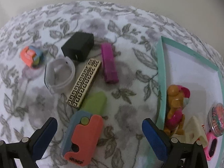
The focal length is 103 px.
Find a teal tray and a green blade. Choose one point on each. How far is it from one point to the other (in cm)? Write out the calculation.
Teal tray: at (161, 77), depth ≈ 13.5 cm
Green blade: at (95, 102), depth ≈ 13.2 cm
Offset across the image ≈ 10.6 cm
Depth offset = 13.5 - 13.2 = 0.3 cm
Distance = √(offset across the image² + depth offset²) = √(10.6² + 0.3²) = 10.6 cm
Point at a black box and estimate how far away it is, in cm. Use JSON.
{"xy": [78, 48], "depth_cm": 14.7}
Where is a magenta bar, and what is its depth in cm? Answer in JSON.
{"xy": [108, 63], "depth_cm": 15.6}
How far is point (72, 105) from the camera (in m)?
0.130
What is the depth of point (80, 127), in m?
0.114
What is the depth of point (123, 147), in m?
0.118
